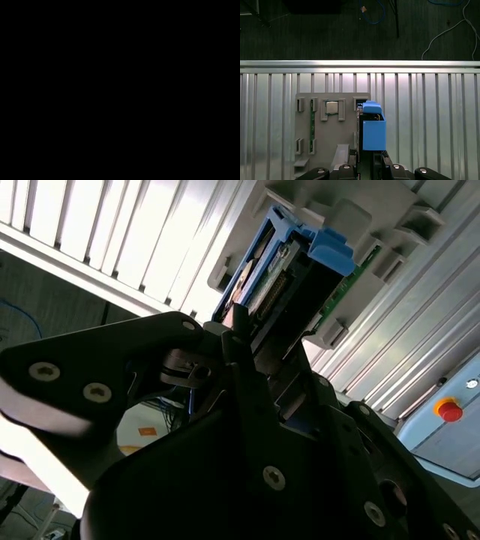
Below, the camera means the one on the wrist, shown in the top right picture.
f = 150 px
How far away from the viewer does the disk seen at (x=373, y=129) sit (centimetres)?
12.2 centimetres
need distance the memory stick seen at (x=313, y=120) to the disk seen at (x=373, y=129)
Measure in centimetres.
30.5 centimetres
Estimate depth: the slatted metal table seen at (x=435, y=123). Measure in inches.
16.7 inches
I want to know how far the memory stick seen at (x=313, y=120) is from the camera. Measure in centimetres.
39.2 centimetres
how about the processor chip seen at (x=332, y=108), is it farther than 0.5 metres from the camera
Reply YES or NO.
NO
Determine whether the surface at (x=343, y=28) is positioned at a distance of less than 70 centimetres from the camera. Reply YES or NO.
NO
